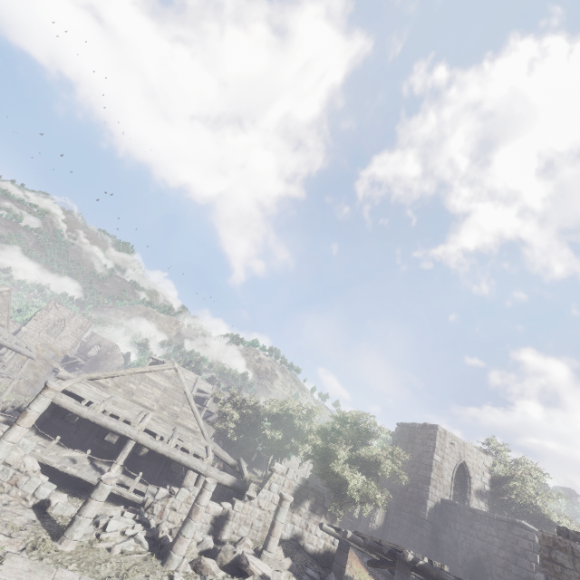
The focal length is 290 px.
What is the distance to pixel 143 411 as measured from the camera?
17.0 meters

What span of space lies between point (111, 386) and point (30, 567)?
10952 mm

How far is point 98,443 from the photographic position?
15828mm

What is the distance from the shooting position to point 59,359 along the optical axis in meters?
39.8

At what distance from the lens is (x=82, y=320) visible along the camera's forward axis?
42.3m

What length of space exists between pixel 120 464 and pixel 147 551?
477 centimetres

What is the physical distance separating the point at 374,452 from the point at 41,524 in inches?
575

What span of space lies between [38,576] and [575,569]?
583 inches

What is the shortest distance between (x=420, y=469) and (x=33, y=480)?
2267 centimetres

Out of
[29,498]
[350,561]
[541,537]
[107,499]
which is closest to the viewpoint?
[541,537]

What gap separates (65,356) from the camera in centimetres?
4141

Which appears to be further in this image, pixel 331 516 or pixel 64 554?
pixel 331 516

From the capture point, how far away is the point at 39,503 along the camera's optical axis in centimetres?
1121

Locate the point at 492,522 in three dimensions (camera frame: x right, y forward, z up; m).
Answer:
(11.75, 16.83, -13.49)

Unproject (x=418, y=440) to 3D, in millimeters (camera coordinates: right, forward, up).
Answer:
(10060, 22750, -11837)

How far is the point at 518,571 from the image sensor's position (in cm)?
1476

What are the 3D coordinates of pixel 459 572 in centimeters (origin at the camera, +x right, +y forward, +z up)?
(981, 1675, -1631)

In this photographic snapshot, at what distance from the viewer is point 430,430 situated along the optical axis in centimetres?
2227

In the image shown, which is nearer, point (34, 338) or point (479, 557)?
point (479, 557)

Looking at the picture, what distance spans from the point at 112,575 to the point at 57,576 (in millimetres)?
1910

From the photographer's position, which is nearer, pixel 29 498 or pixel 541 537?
pixel 541 537

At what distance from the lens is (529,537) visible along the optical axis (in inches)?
595

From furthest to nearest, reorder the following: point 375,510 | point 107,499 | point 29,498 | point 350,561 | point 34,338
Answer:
point 34,338
point 375,510
point 350,561
point 107,499
point 29,498
